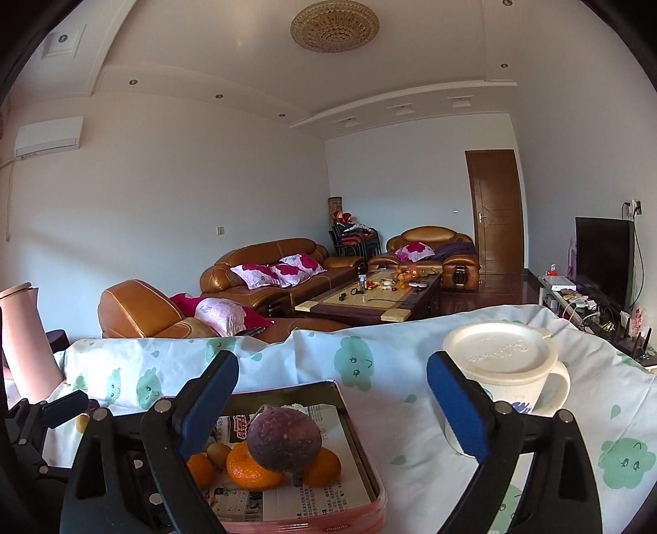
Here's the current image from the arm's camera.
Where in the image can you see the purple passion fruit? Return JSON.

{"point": [284, 438]}

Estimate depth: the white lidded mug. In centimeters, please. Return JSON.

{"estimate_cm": 13.7}

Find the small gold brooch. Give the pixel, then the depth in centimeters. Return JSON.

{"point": null, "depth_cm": null}

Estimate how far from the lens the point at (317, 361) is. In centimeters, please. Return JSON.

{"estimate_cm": 27.9}

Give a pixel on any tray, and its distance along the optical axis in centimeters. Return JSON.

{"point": [361, 452], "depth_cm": 17.1}

